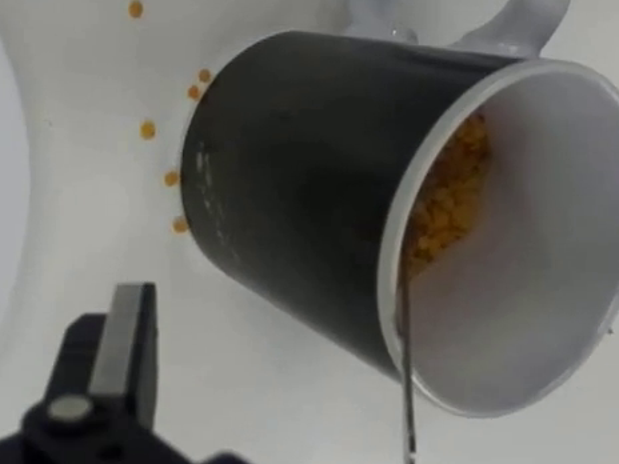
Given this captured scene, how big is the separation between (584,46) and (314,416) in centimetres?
17.9

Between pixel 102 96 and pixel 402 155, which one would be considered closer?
pixel 402 155

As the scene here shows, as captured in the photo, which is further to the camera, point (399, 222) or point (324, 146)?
point (324, 146)

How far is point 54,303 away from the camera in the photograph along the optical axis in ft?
0.858

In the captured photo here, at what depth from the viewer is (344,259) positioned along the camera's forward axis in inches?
8.22

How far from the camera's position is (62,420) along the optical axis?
0.356 ft

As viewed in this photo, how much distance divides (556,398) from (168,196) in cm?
22.6

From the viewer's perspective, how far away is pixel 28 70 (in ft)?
0.781

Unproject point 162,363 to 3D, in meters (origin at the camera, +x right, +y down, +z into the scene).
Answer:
(-0.047, 0.042, 0.290)

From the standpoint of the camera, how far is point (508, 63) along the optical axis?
206 mm

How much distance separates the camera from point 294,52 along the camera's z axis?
0.259m

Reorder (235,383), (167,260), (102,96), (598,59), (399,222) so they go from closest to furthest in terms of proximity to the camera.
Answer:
(399,222), (102,96), (167,260), (235,383), (598,59)

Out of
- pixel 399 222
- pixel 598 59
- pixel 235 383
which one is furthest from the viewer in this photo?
pixel 598 59

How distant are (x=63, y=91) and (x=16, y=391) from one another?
0.089 meters

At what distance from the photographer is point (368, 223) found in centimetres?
20.2

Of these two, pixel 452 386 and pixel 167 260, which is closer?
pixel 452 386

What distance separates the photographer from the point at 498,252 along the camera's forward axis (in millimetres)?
276

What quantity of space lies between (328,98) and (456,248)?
0.080m

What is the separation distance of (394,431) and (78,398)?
26.2 cm

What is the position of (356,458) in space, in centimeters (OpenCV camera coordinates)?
(1.7, 8.6, 35.5)

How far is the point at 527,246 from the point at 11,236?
14.4cm

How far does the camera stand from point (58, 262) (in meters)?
0.259

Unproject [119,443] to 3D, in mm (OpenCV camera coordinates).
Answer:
(-23, 25, 107)
